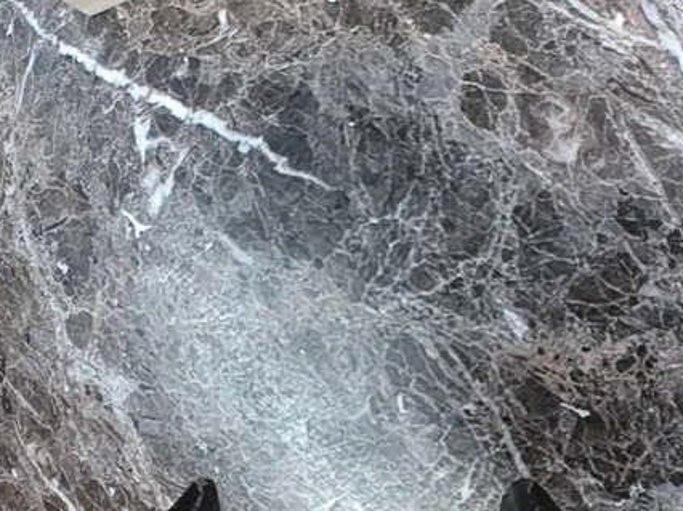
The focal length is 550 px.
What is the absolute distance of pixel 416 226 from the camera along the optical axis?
0.16 m

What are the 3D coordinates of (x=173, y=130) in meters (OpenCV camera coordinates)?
(-0.064, -0.048, 0.200)

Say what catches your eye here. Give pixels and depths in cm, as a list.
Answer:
- marble table (502,149): 15.3 cm

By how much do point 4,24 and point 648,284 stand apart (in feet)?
1.14

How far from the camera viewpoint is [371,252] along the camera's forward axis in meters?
0.16

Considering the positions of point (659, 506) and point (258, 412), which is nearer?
point (659, 506)

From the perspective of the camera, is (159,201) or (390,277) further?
(159,201)

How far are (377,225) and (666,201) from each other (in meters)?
0.09

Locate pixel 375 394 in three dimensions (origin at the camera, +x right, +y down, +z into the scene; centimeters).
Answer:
(1.0, 4.1, 15.8)

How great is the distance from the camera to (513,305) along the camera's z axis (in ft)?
0.48

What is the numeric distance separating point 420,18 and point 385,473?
0.14m

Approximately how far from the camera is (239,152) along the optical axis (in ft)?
0.61

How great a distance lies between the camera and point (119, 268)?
0.662ft

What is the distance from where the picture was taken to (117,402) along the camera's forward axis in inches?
7.68

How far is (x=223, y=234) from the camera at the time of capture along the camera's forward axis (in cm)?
18.5

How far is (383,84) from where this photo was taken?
0.17m

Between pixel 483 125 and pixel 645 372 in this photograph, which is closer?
pixel 645 372

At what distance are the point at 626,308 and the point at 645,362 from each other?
1.6cm
